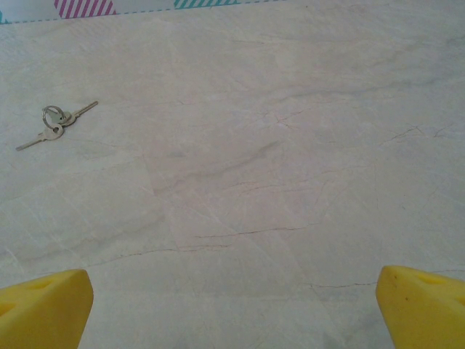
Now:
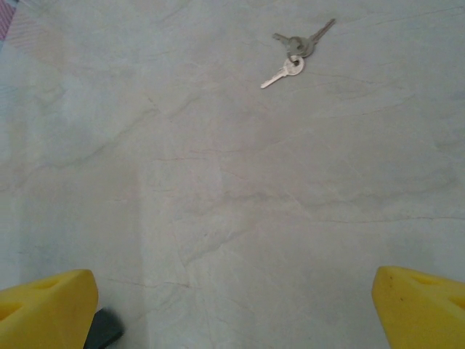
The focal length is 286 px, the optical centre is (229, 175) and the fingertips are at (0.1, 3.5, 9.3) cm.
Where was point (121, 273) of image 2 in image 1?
out of view
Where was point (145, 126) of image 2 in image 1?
out of view
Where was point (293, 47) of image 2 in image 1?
[56, 118]
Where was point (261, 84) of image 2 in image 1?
[17, 146]
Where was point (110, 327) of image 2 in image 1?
out of view
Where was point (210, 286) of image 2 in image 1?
out of view
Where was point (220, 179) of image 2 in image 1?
out of view
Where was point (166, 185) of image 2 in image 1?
out of view
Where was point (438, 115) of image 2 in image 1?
[157, 168]
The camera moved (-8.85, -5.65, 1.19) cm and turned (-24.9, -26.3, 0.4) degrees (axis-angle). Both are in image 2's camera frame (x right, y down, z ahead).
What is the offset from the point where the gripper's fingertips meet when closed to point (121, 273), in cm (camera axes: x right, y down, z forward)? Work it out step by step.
Match in image 1: out of view, so can't triangulate
Depth ≈ 27.8 cm
Right of the camera = (x − centre x) × depth / focal length = (121 − 229) × 27.8 / 286 = -10.5 cm
Down from the camera = (y − centre y) × depth / focal length = (273 − 175) × 27.8 / 286 = 9.5 cm
From the fingertips = (right, down, depth) − fingertips = (-10.5, 9.5, 27.8) − (0.1, 3.5, 9.3) = (-10.6, 6.0, 18.5) cm
Would the fingertips close on that exact spot? no
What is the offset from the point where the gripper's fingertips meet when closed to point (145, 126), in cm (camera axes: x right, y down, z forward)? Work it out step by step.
Match in image 1: out of view, so can't triangulate
Depth ≈ 31.1 cm
Right of the camera = (x − centre x) × depth / focal length = (145 − 229) × 31.1 / 286 = -9.1 cm
Down from the camera = (y − centre y) × depth / focal length = (126 − 175) × 31.1 / 286 = -5.3 cm
From the fingertips = (right, down, depth) − fingertips = (-9.1, -5.3, 31.1) − (0.1, 3.5, 9.3) = (-9.2, -8.8, 21.8) cm
Would the fingertips close on that exact spot? no
